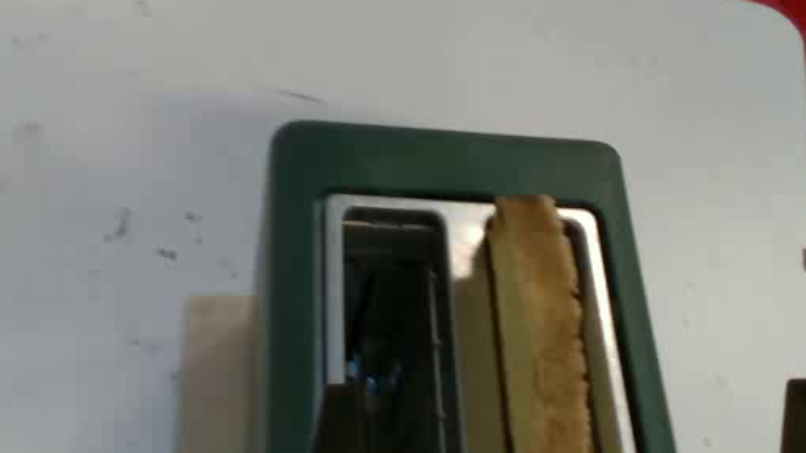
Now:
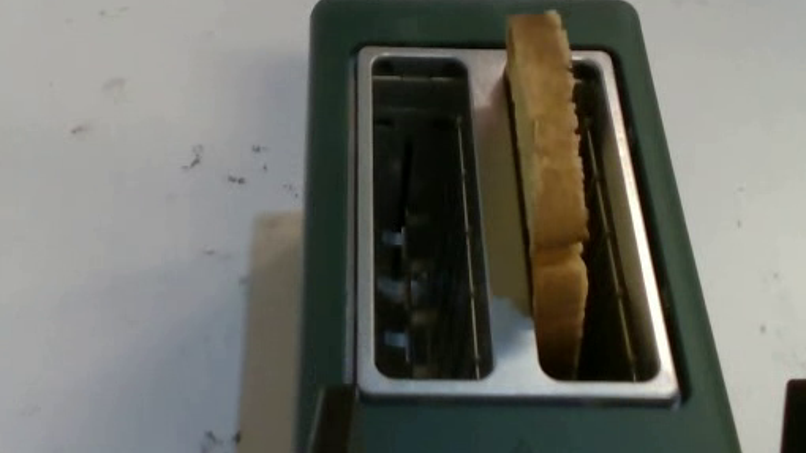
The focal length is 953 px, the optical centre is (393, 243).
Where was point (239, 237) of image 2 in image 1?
[169, 323]
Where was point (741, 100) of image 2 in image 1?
[692, 181]
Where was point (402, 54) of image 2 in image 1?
[375, 204]
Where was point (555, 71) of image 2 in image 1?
[559, 296]
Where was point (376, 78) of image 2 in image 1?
[345, 224]
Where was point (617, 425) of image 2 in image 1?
out of view
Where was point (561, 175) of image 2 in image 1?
[566, 429]
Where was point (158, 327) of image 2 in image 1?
[77, 430]
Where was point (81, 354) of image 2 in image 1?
out of view
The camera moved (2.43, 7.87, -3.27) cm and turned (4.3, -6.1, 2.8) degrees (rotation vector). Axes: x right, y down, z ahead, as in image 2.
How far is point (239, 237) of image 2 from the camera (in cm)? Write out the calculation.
Match in image 1: (169, 323)
Lens distortion: small
With the camera's turn undone = (169, 323) rotated by (-4.3, 6.1, -2.8) degrees = (278, 402)
Disparity in y = 402 − 237 = 165 px
Pixels from centre = 402 − 243 = 159 px
Depth = (focal length × move down − pixels from centre × move ahead) ÷ disparity = (953 × 7.87 − 159 × (-3.27)) ÷ 165 = (7500.11 − (-519.93)) ÷ 165 = 8020.04 ÷ 165 = 48.6 cm
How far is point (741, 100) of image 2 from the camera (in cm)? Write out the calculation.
Match in image 1: (692, 181)
Lens distortion: small
With the camera's turn undone = (692, 181) rotated by (-4.3, 6.1, -2.8) degrees = (805, 234)
Disparity in y = 234 − 100 = 134 px
Pixels from centre = 234 − 243 = -9 px
Depth = (focal length × move down − pixels from centre × move ahead) ÷ disparity = (953 × 7.87 − (-9) × (-3.27)) ÷ 134 = (7500.11 − 29.43) ÷ 134 = 7470.68 ÷ 134 = 55.8 cm
